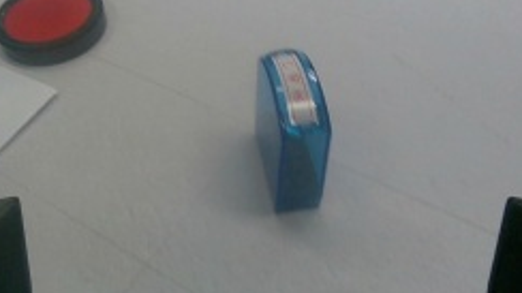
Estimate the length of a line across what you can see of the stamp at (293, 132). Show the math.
Actual size ≈ 7.0 cm
Edges: (293, 50), (293, 210)
Size in pixels = 210 − 50 = 160 px
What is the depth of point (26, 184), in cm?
23.3
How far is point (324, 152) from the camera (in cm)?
18.5
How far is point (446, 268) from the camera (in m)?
0.195
